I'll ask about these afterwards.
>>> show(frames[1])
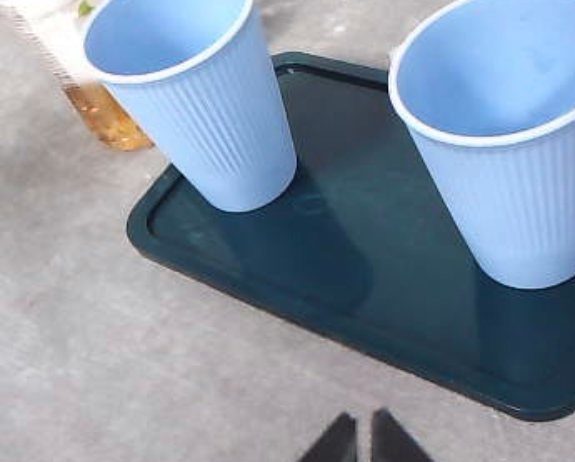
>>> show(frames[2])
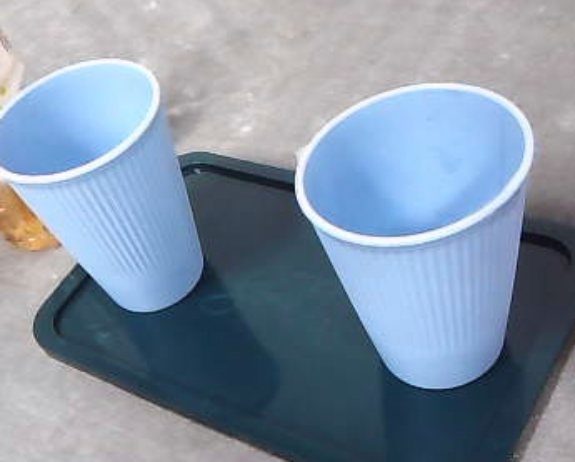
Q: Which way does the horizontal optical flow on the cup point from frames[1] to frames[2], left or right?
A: left
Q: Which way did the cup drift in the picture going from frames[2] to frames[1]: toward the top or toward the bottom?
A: toward the top
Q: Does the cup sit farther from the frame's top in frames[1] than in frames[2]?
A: no
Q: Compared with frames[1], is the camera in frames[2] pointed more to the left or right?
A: right
